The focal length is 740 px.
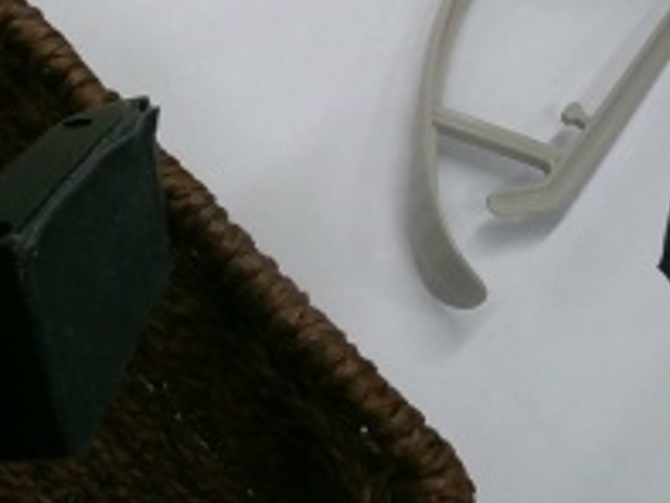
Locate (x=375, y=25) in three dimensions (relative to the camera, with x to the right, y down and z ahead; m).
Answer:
(0.017, -0.091, 0.291)

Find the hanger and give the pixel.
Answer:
[433,117]

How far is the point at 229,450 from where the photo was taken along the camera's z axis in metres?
0.200

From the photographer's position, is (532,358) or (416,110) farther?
(416,110)

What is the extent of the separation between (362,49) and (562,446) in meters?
0.162

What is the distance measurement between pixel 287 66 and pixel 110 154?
7.52 inches

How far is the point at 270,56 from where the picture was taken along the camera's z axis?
0.275 metres

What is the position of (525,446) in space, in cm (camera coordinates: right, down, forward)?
(5.9, 6.0, 22.6)

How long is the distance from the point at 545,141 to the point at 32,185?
231mm

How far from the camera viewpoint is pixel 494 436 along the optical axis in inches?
8.90

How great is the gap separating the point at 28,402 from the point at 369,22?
0.790 ft

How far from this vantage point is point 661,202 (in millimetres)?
278

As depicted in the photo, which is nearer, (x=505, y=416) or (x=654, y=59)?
(x=505, y=416)

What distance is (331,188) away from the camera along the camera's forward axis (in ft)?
0.835

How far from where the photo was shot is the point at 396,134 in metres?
0.269

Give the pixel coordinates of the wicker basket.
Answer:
(304, 334)

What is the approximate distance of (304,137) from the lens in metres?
0.262

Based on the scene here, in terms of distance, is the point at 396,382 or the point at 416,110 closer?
the point at 396,382

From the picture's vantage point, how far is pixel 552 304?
24.9 centimetres
